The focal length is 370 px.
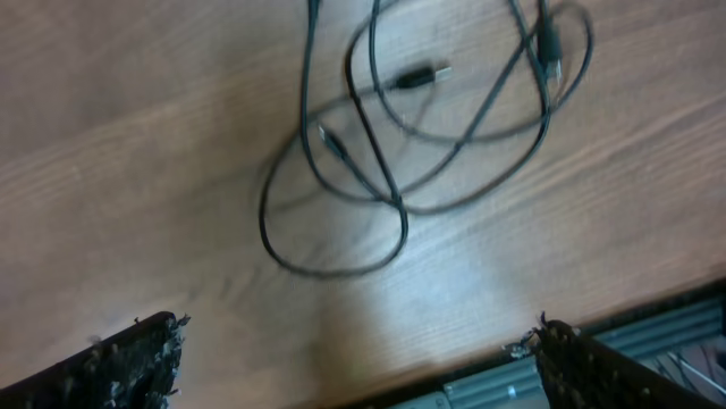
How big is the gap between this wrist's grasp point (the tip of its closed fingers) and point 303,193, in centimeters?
23.6

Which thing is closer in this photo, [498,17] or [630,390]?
[630,390]

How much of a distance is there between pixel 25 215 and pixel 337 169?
0.271 m

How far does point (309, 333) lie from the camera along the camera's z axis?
38.2 cm

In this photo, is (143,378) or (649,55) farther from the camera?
(649,55)

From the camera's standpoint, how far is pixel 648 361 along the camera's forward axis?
0.394m

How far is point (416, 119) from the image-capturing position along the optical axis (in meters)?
0.303

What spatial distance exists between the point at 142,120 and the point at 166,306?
18.0 cm

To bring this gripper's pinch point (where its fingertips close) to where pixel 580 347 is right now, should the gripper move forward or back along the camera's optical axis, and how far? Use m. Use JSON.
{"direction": "back", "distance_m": 0.017}

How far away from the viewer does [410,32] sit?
10.89 inches

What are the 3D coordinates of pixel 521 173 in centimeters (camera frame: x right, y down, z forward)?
(13.9, -2.8, 32.7)

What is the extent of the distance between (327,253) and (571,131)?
0.790ft

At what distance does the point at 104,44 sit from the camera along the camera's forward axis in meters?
0.267

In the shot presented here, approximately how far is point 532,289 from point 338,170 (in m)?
0.236

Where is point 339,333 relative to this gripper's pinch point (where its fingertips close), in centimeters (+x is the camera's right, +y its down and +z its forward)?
(-2.5, 10.0, 29.0)

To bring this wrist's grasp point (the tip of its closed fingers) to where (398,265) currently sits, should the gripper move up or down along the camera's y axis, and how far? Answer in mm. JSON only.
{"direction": "down", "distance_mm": 24}

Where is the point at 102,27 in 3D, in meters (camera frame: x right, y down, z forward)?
(-0.188, -0.128, 0.262)

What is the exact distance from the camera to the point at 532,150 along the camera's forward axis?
1.043 feet

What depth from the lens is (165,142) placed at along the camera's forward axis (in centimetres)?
29.7

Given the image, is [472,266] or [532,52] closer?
[532,52]

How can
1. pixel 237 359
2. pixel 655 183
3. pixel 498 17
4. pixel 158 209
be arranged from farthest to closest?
pixel 237 359 > pixel 655 183 > pixel 158 209 > pixel 498 17

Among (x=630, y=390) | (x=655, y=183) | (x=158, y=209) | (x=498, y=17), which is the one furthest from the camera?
(x=655, y=183)

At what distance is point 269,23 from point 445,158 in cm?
17.4

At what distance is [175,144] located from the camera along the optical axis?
0.978 ft

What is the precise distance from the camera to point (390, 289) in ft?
1.203

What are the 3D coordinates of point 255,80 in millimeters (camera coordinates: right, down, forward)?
(-83, -96, 283)

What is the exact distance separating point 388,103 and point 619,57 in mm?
190
